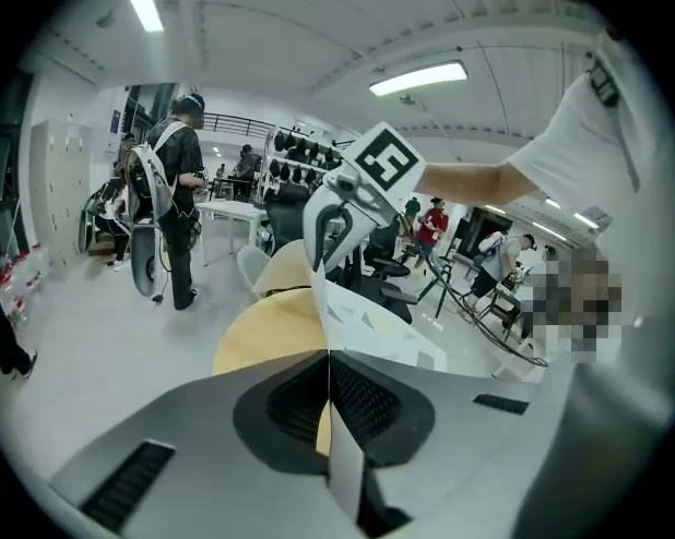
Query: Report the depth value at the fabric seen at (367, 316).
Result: 549 mm
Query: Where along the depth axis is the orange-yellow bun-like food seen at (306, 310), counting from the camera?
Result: not in this picture
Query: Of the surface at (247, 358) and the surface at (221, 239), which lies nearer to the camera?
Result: the surface at (247, 358)
